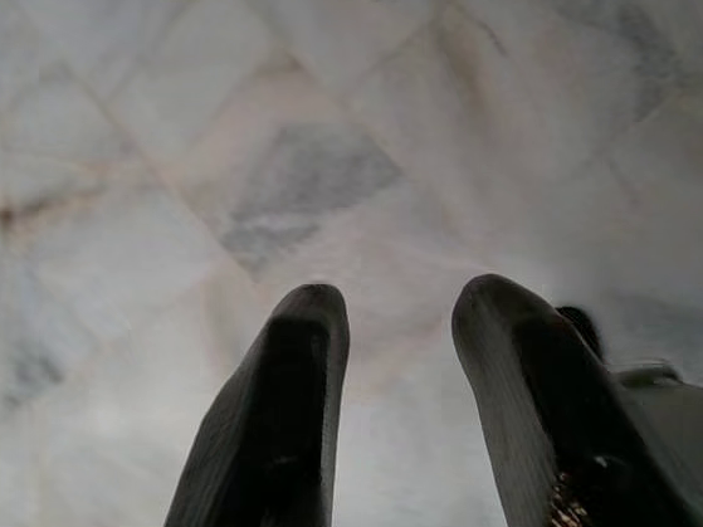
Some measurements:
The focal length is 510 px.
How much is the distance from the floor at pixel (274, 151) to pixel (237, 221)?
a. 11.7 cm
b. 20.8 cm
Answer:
a.
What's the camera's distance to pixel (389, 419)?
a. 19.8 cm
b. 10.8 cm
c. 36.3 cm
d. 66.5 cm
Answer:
d.
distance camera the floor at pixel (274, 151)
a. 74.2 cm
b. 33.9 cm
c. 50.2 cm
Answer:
a.
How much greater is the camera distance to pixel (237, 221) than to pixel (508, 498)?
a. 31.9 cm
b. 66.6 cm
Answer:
b.
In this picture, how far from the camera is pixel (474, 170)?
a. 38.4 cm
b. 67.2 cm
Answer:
b.
